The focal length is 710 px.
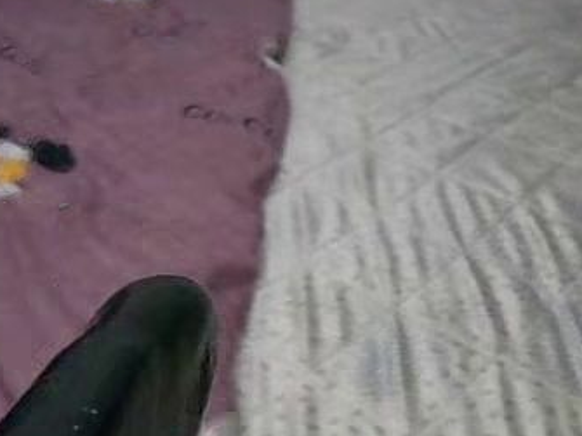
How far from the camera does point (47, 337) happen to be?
1.704ft

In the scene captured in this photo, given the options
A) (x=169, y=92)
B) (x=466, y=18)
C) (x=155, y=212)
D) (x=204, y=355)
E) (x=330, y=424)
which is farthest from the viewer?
(x=466, y=18)

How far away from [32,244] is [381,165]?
0.33 meters

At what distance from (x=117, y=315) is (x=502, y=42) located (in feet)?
3.15

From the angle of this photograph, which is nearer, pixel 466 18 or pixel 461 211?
pixel 461 211

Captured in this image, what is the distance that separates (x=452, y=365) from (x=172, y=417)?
17.63 inches

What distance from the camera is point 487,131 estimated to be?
0.77 m

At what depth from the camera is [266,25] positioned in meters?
0.96

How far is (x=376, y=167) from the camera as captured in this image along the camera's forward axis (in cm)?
72.6

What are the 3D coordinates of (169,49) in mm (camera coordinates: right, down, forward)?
(-142, -200, 904)

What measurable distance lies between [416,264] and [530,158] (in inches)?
8.54

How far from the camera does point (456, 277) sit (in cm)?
58.4

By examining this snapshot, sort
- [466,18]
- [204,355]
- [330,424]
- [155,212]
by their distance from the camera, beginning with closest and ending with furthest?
[204,355]
[330,424]
[155,212]
[466,18]

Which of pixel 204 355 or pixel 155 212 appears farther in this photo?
pixel 155 212

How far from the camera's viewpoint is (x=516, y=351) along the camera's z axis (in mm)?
511

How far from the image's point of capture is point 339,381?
503 mm

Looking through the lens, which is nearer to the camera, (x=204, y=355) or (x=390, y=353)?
(x=204, y=355)

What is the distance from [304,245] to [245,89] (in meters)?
0.26

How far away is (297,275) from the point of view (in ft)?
1.96

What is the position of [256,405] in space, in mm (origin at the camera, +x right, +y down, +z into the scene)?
(-24, 131, 490)

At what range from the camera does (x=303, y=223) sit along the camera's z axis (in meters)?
0.66

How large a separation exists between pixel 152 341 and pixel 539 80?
2.853 feet

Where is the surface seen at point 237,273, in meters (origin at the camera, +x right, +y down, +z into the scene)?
(-0.041, 0.045, 0.571)
